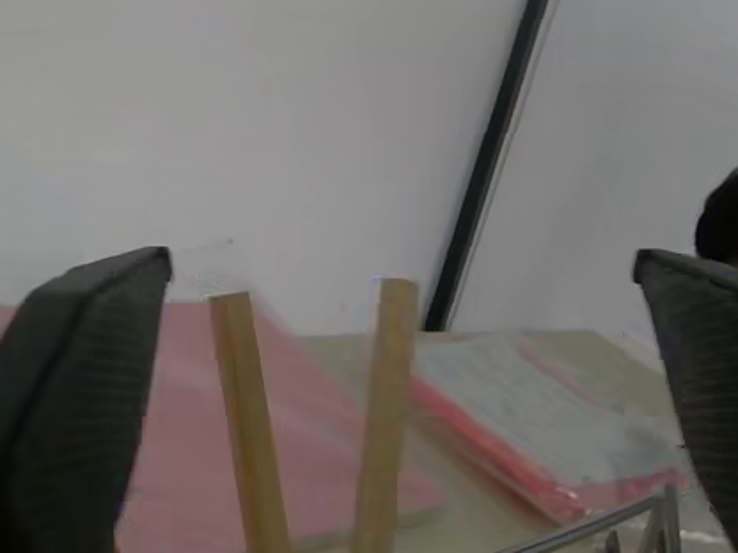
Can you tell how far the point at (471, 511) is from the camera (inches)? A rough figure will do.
19
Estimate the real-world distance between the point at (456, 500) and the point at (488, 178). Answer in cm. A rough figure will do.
61
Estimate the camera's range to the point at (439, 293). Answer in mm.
1066
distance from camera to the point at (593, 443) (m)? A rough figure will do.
0.56
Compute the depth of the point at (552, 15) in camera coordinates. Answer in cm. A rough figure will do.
98
